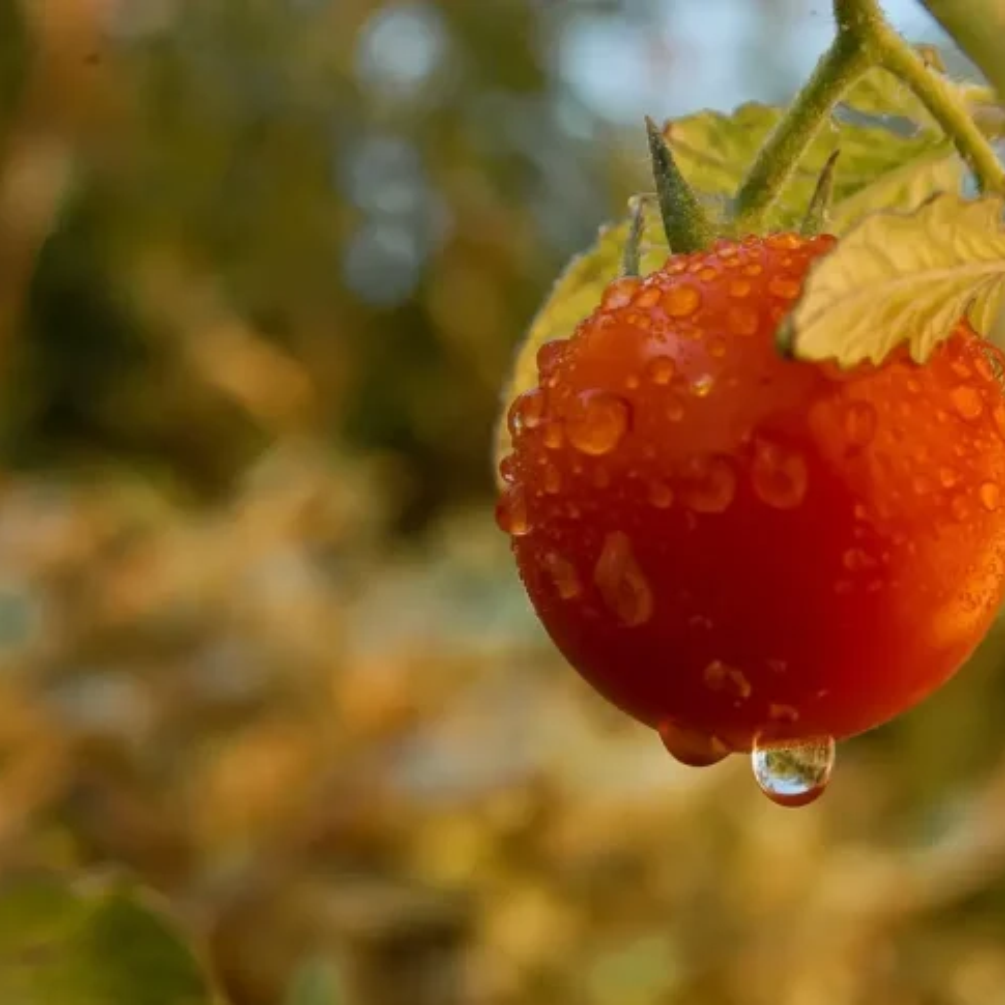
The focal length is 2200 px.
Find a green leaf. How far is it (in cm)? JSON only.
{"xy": [927, 272], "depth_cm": 12.0}
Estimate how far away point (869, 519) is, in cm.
12.7
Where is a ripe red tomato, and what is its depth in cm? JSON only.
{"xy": [759, 508], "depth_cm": 12.5}
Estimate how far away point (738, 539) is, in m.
0.125
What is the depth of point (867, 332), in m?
0.119
